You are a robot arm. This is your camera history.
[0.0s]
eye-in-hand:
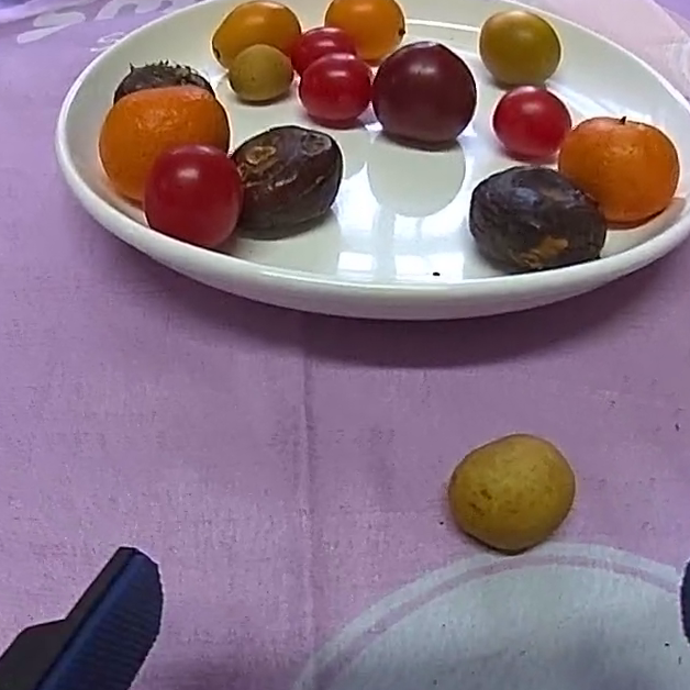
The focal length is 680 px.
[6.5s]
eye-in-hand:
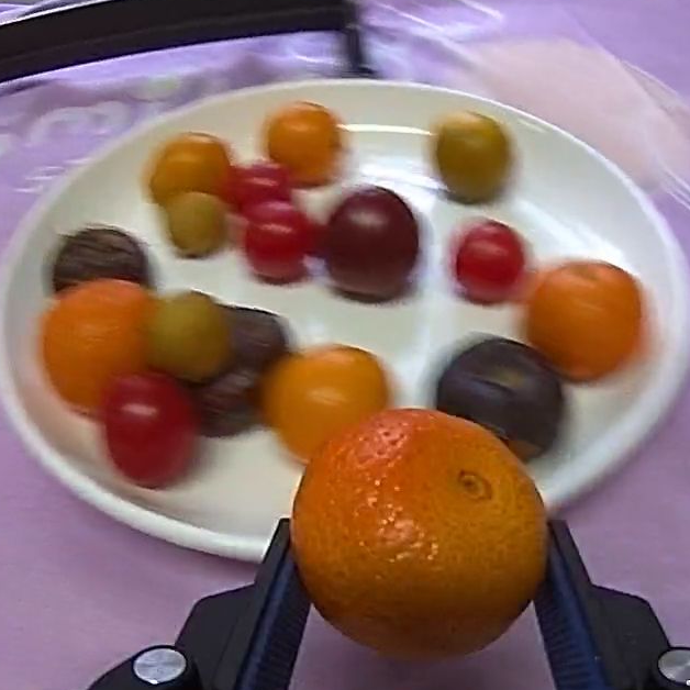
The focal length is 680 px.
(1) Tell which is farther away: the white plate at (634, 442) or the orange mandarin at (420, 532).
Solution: The white plate
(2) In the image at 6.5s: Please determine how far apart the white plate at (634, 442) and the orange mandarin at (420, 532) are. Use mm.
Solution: 103 millimeters
